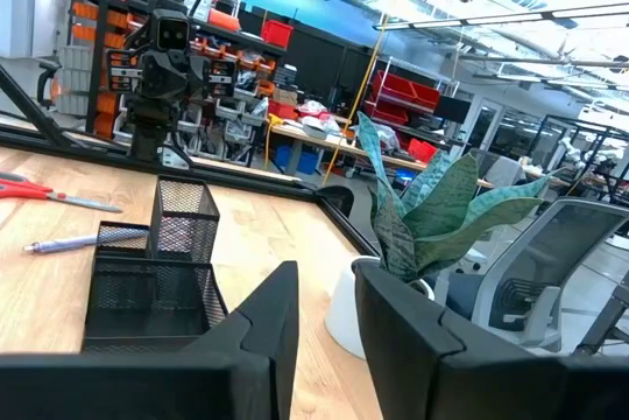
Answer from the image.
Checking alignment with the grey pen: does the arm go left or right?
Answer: left
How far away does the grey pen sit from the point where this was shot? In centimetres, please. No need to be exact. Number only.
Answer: 41
